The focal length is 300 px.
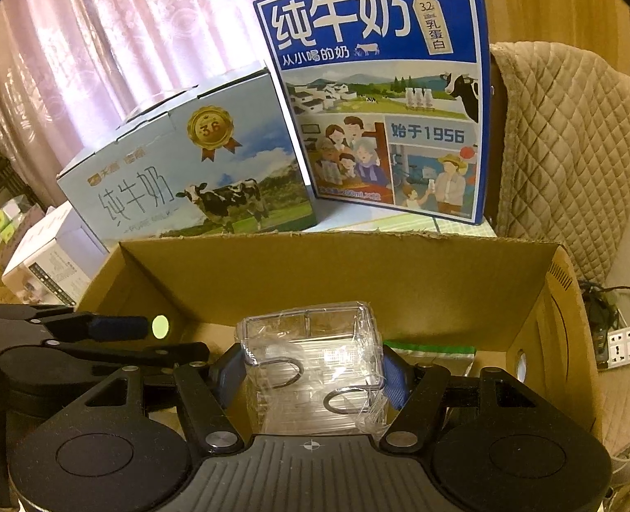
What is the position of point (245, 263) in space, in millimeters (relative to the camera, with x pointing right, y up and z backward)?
(-49, -5, -212)

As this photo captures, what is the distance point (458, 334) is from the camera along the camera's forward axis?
209 mm

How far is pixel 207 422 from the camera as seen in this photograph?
60 millimetres

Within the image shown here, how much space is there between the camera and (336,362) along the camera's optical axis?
0.135 metres

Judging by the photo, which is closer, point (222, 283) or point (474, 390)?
point (474, 390)

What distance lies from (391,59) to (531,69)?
0.222 metres

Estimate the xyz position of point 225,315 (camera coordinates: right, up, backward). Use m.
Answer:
(-0.087, -0.057, -0.287)

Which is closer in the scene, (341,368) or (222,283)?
(341,368)

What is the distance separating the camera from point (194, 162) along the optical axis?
29.3 cm

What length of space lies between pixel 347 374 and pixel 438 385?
59 mm

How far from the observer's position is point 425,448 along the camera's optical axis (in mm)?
53

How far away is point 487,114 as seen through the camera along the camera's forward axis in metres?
0.228

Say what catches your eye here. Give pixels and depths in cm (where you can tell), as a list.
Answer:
- clear plastic box (312, 354)
- power strip (624, 342)
- open brown cardboard box (353, 272): 18.9 cm
- pale blue milk carton case (189, 178): 30.4 cm

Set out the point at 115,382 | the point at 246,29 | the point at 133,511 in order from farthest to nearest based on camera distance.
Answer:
1. the point at 246,29
2. the point at 115,382
3. the point at 133,511

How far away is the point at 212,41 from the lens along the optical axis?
0.924 meters

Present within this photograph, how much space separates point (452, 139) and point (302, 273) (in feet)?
0.656

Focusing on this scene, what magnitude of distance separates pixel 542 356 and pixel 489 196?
1.127 ft

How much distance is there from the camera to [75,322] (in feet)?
0.499
